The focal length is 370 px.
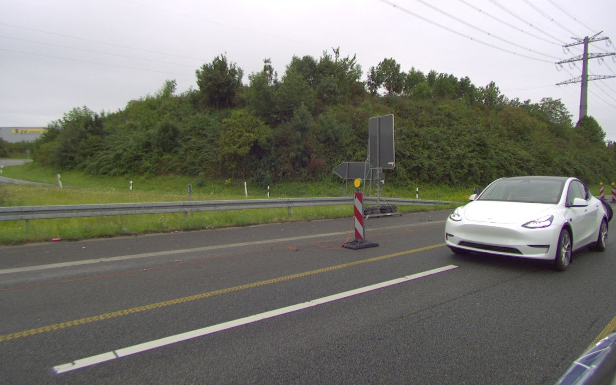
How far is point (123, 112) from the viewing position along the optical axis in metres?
52.0

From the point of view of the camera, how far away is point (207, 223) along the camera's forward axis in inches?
441

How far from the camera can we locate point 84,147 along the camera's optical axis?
40113 mm

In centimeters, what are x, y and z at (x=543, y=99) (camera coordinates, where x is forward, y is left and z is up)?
(7424, -4566, 1736)

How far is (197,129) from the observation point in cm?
3932

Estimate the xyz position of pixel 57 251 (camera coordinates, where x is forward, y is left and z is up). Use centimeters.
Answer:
(712, 495, -113)

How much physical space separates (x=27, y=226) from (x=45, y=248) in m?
1.78

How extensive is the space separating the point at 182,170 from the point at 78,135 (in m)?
17.2

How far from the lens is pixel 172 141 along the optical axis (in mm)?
36355

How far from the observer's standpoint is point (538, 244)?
631 centimetres

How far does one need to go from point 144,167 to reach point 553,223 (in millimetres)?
35438

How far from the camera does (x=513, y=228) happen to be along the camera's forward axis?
6.44 meters

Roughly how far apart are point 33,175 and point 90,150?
306 inches

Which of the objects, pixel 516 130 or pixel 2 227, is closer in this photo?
pixel 2 227

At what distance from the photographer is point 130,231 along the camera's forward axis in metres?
9.54

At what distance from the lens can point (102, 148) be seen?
4063 cm

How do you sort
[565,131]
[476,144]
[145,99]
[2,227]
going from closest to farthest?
1. [2,227]
2. [476,144]
3. [145,99]
4. [565,131]

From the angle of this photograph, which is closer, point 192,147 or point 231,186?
point 231,186

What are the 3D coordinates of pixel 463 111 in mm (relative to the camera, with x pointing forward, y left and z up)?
(50247, -20643, 10344)

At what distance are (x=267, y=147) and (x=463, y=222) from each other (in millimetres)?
28728

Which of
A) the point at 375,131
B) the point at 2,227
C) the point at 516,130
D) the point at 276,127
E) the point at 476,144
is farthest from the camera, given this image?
the point at 516,130

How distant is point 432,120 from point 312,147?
1345 cm

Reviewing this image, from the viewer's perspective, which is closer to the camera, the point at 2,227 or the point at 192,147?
the point at 2,227
